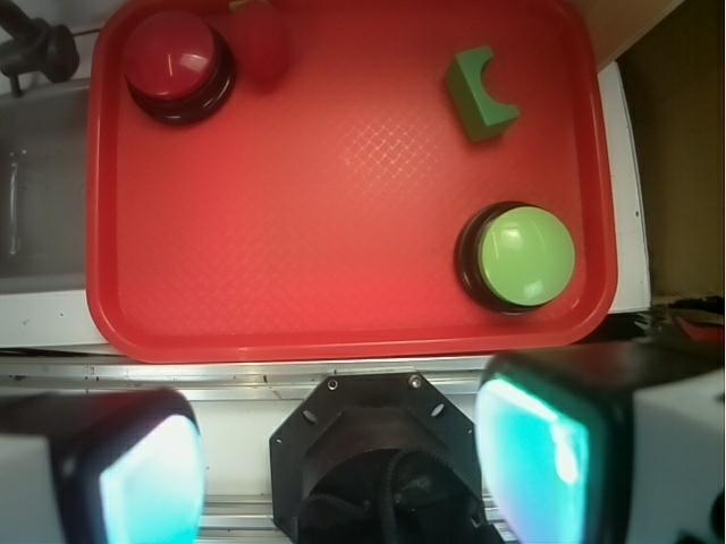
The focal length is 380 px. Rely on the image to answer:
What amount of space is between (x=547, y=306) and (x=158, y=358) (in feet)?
1.037

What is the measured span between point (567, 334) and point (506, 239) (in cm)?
9.9

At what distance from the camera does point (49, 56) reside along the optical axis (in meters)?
0.280

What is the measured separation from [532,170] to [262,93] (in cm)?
23.2

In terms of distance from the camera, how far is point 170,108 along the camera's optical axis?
28.6 cm

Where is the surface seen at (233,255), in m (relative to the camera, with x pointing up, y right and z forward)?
(0.018, -0.090, 0.300)

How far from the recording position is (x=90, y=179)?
29.3 centimetres

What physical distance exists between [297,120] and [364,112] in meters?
0.055

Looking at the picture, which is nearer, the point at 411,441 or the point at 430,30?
the point at 411,441

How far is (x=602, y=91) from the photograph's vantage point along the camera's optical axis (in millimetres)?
313

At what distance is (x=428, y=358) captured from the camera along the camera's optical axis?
0.295 m

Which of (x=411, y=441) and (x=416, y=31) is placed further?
(x=416, y=31)

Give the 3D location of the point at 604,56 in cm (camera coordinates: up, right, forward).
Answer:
(17.5, 20.4, 27.2)

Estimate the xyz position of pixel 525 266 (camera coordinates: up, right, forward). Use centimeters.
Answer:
(0.8, 13.1, 26.7)

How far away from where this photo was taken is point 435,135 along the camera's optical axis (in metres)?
0.303

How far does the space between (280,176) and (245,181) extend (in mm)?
29

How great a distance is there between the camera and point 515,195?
302 millimetres

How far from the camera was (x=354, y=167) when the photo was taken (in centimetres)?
30.2

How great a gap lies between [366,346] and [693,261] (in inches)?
10.79

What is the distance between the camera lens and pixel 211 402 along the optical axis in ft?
0.967
